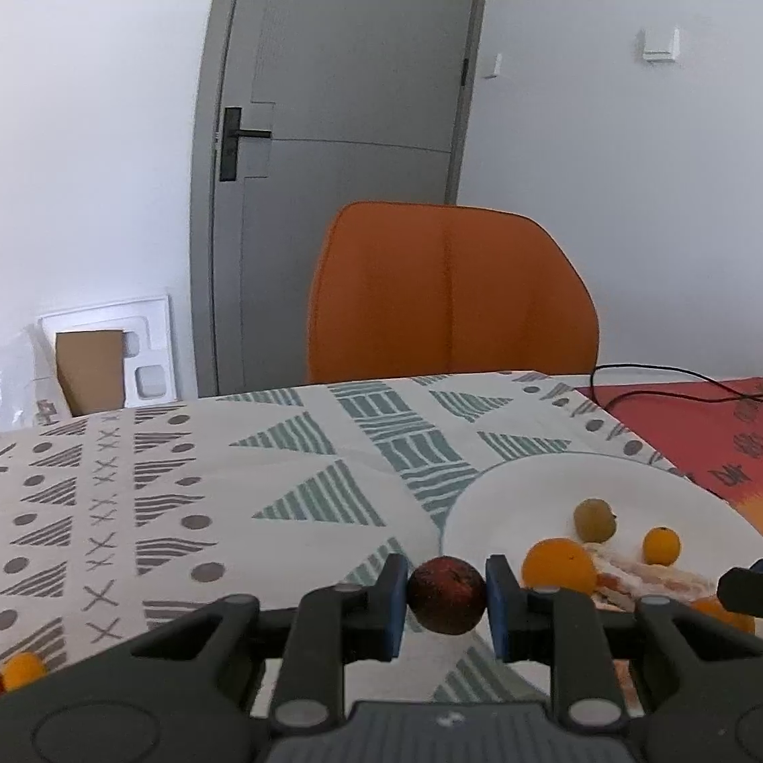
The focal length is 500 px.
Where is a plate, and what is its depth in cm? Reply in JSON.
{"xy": [522, 502], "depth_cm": 29.4}
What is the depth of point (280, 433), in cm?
36.3
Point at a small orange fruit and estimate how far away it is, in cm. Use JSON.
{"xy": [556, 562], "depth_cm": 24.1}
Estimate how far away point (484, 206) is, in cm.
144.4
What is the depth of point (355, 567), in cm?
26.0
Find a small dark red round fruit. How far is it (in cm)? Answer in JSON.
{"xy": [444, 592], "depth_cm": 12.5}
